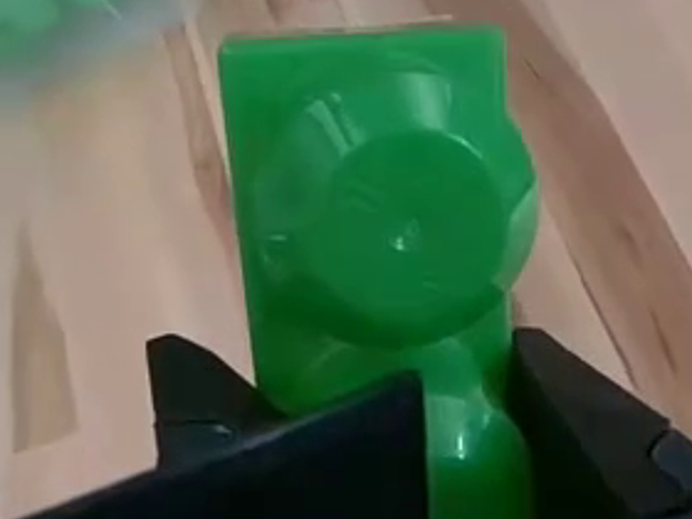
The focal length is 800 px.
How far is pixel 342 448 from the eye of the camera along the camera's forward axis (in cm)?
6.6

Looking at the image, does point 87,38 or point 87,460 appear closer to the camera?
point 87,460

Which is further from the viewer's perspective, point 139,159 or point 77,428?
point 139,159

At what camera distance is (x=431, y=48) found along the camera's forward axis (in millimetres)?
94

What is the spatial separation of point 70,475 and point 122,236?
111mm

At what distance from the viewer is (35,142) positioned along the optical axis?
1.424 ft

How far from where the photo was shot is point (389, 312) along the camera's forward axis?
8.7 cm

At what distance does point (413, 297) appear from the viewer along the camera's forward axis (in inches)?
3.37

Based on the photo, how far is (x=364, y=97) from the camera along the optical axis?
3.45 inches

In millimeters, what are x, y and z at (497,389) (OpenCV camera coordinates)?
(18, 15, 95)

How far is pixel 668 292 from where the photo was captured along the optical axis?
32.0 centimetres

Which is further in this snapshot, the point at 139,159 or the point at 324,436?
the point at 139,159

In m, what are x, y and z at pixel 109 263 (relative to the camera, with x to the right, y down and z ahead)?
(-0.110, 0.001, 0.394)

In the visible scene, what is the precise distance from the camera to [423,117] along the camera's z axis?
3.33 inches

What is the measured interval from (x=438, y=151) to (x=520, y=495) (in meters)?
0.039

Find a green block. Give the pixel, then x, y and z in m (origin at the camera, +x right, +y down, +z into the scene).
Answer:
(371, 312), at (0.003, 0.006, 0.087)

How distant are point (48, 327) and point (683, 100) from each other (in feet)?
1.020
